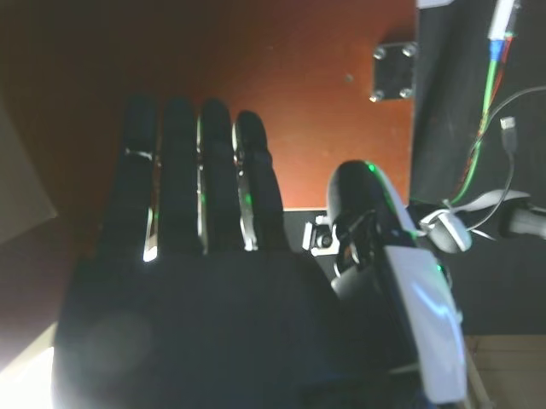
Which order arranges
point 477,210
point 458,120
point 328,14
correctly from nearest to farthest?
1. point 328,14
2. point 477,210
3. point 458,120

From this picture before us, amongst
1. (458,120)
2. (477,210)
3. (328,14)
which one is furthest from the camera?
(458,120)

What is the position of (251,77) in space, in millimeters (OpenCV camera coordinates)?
(-20, -124, 233)

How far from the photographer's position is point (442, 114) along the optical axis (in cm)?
71.2

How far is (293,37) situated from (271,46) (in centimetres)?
1.9

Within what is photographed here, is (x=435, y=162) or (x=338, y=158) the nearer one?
(x=338, y=158)

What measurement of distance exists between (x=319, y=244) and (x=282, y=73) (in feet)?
0.726

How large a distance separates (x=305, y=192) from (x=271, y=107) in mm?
83

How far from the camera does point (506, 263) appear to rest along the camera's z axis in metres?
0.850

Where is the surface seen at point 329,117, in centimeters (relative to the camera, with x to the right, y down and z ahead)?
(4.8, -8.9, 23.6)

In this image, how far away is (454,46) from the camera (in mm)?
617

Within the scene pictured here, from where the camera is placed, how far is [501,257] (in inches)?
33.32

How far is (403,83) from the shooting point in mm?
210

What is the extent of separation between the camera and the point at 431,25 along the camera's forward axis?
2.041ft

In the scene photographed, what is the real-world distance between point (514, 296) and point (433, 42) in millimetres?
864

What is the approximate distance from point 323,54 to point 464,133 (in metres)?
0.692

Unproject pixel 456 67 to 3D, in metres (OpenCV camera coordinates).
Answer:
(0.446, -0.372, 0.636)

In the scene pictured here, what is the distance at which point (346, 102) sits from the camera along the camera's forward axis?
0.229 metres

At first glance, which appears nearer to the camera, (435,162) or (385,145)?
(385,145)

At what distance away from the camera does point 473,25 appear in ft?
1.813

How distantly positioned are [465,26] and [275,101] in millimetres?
634

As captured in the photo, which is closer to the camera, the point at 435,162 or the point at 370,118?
the point at 370,118

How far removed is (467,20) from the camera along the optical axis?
0.562 meters
